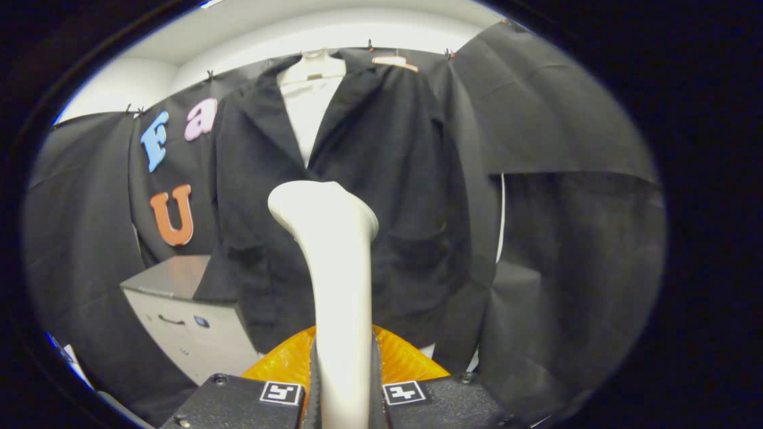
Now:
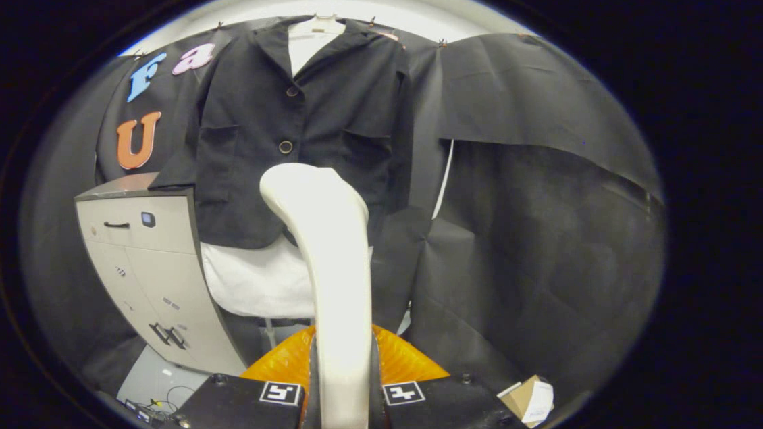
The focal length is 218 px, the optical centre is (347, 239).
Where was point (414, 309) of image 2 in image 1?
[483, 355]
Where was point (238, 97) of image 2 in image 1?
[251, 194]
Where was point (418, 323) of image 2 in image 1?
[486, 368]
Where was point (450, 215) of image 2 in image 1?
[513, 257]
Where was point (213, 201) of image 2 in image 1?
[261, 323]
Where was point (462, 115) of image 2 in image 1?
[505, 141]
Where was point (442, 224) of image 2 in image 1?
[506, 268]
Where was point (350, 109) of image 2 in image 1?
[398, 192]
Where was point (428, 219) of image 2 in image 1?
[491, 264]
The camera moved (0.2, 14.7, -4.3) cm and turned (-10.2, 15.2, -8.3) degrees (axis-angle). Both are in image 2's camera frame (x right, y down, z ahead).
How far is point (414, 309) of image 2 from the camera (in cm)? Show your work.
Match in image 1: (483, 355)
Lens distortion: too large to triangulate
Estimated depth ~ 109.1 cm
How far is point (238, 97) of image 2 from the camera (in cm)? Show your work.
Match in image 1: (251, 194)
Lens distortion: too large to triangulate
Estimated depth ~ 26.9 cm
